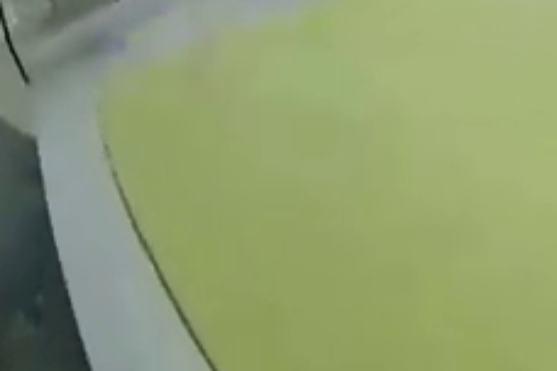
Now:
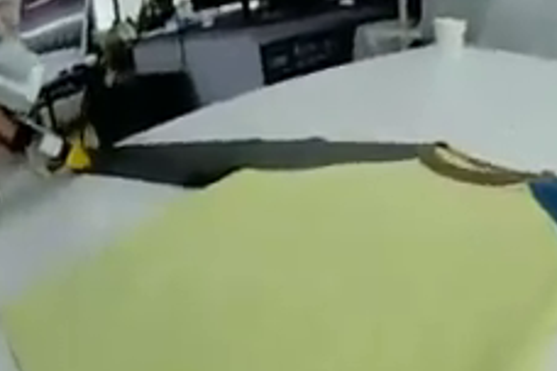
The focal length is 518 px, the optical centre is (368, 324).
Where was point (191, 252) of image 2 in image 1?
[343, 45]
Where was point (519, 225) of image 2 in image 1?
out of view
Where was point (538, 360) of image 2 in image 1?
out of view
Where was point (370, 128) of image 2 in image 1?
out of view
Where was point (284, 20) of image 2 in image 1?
out of view
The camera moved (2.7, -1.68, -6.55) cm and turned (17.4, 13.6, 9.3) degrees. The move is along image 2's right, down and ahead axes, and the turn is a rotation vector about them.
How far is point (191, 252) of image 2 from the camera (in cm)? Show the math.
Same point in image 1: (343, 45)
Lens distortion: too large to triangulate
Depth ≈ 37.9 cm
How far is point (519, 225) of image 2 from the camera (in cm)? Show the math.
Same point in image 1: out of view, so can't triangulate
Depth ≈ 38.3 cm
